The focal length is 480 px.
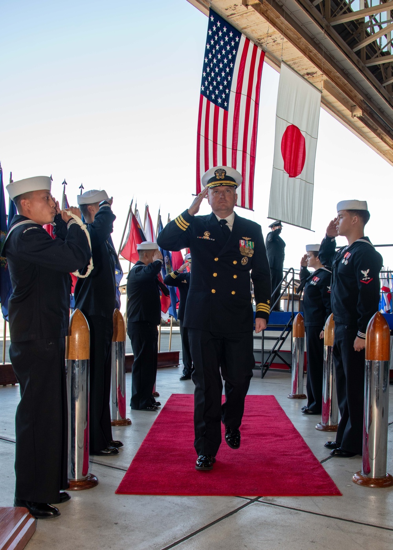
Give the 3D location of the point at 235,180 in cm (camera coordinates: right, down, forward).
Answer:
(32, -76, 382)

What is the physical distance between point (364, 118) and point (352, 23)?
398 cm

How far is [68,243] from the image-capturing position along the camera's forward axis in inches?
107

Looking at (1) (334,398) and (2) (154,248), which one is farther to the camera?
(2) (154,248)

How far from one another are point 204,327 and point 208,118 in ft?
21.3

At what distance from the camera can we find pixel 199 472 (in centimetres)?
334

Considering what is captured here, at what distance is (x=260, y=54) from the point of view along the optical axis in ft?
32.4

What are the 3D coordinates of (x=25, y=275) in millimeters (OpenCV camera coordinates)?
(-965, 3, 2689)

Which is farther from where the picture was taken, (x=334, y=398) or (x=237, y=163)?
(x=237, y=163)

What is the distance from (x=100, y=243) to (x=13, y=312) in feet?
4.05

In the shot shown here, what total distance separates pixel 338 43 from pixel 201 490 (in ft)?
40.1

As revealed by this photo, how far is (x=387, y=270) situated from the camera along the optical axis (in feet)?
51.2

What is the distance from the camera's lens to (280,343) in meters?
9.39

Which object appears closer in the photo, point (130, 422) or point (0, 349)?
point (130, 422)

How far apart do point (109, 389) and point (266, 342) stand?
6.87 m

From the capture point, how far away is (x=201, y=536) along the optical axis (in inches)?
91.4

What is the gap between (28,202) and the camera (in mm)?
2785

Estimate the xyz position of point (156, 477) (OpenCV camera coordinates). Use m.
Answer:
(-0.27, 1.35, 3.18)

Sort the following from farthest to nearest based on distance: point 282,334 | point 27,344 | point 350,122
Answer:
point 350,122
point 282,334
point 27,344

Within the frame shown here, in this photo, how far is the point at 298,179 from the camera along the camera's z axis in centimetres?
1069

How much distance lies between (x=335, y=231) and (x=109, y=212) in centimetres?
219

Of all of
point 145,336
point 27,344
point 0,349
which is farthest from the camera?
point 0,349

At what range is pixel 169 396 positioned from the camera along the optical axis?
6660 mm
